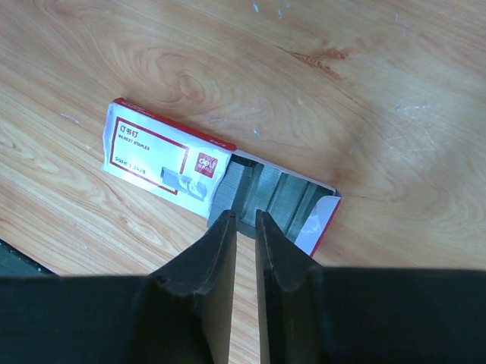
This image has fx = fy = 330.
how much further forward from the fingertips to the grey strips seen at <268, 193>
Give it in cm.

1.4 cm

Measure how far the white-and-red box seen at <163, 159> is from the gripper's fingertips. Give it in cm.

4.7 cm

Which side of the fingers is the grey strips seen at <268, 193> on, and how far over in cm?

right by 1.7 cm

